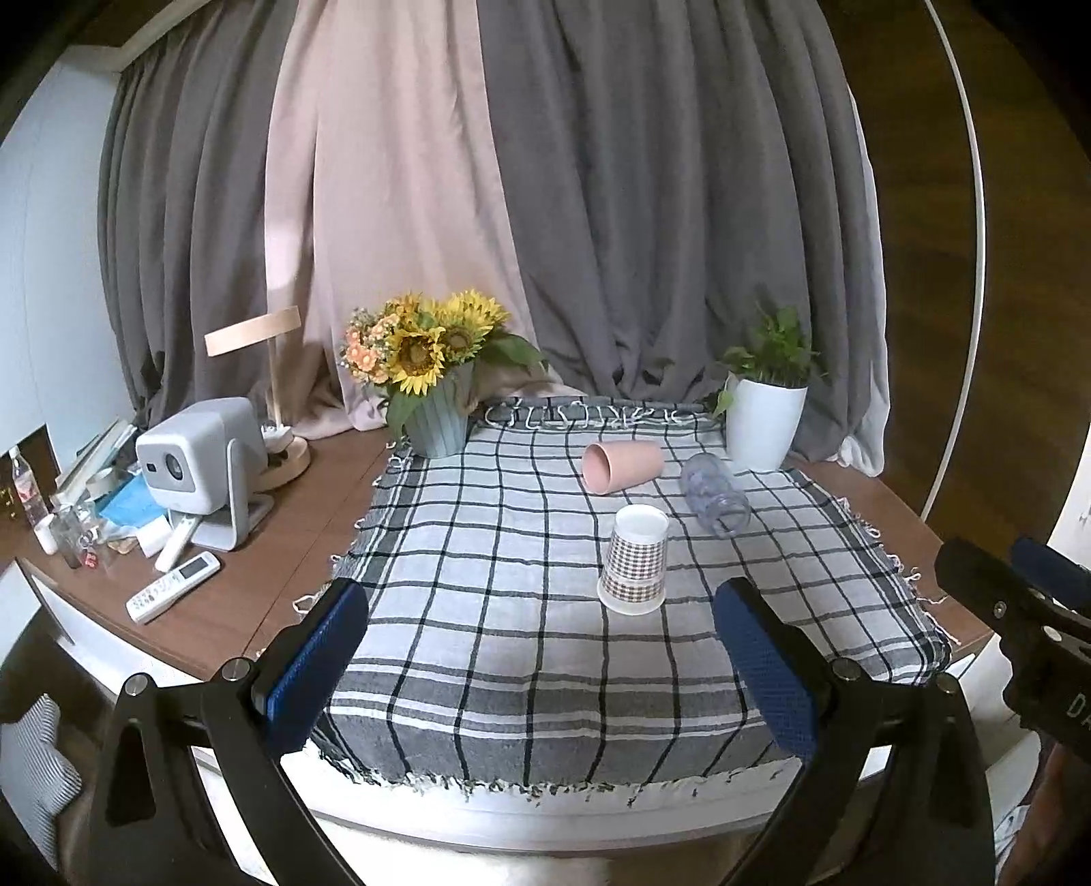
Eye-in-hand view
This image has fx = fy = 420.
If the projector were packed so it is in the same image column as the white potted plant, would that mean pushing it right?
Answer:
yes
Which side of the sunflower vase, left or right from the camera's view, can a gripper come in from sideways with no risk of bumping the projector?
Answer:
right
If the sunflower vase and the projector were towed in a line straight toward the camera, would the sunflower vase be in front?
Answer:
no
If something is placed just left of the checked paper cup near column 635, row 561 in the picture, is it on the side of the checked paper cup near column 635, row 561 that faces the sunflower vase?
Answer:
yes
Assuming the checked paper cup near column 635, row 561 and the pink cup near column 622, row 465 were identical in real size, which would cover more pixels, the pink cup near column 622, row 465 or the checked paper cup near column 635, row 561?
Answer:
the checked paper cup
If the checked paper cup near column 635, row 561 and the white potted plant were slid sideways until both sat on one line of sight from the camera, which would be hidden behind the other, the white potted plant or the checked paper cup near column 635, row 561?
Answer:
the white potted plant
